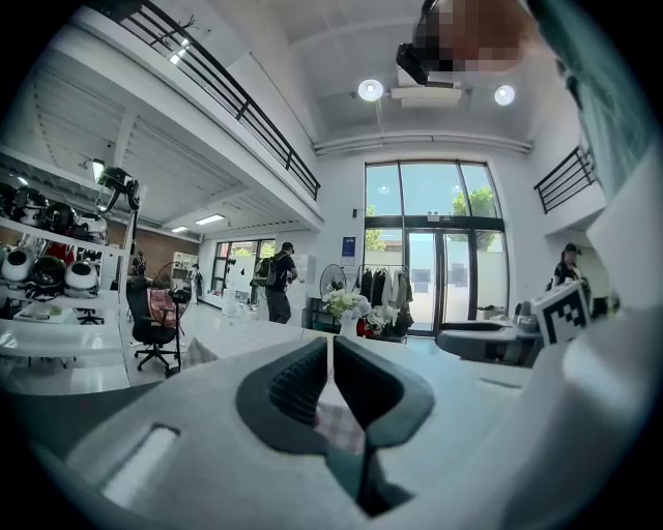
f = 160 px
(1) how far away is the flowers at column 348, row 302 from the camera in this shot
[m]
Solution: Around 0.61 m.
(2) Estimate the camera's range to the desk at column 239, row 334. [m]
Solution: Around 0.83 m.
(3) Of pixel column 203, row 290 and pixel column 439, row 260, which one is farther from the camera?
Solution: Pixel column 203, row 290.
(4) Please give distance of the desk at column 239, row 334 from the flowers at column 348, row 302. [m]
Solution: Around 0.72 m.
